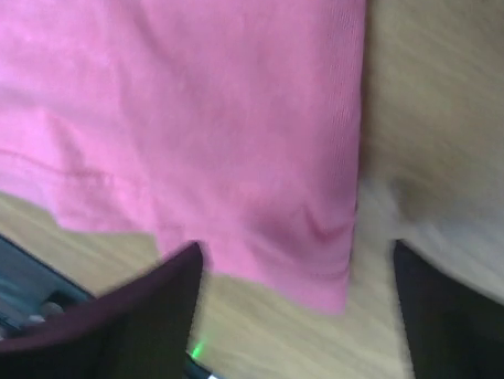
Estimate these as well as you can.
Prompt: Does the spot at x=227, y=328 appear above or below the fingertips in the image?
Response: below

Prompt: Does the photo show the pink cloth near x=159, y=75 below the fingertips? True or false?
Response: false

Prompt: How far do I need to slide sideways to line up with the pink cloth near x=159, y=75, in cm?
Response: 5 left

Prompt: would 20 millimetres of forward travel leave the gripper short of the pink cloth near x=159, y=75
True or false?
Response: true

